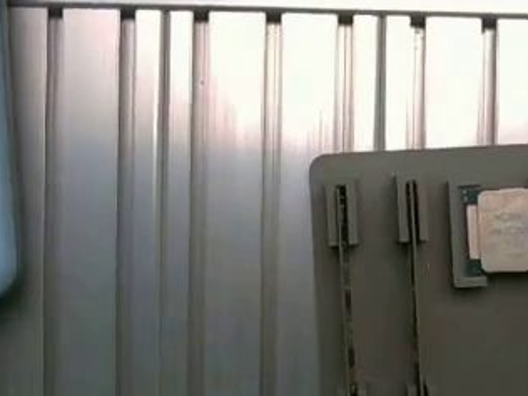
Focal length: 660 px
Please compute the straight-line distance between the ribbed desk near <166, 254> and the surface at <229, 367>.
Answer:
~2.8 in
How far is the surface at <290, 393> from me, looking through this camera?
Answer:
~14.1 in
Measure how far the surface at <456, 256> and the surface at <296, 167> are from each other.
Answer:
~4.0 in
